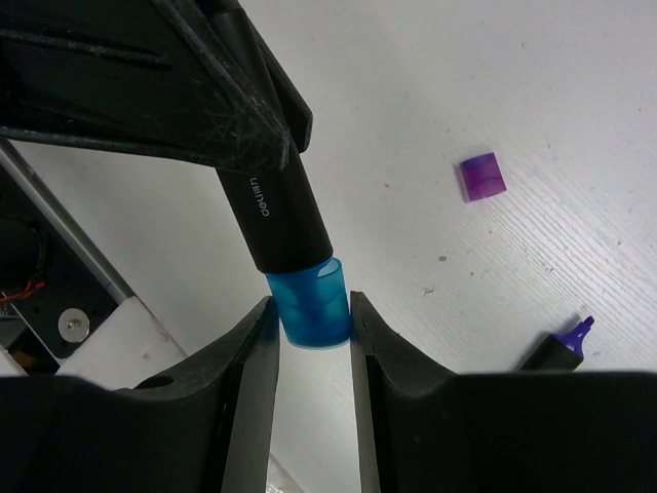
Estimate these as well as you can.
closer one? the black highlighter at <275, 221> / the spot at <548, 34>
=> the black highlighter at <275, 221>
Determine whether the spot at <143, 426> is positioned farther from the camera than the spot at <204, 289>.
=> no
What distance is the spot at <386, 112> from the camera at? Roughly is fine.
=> roughly 319 mm
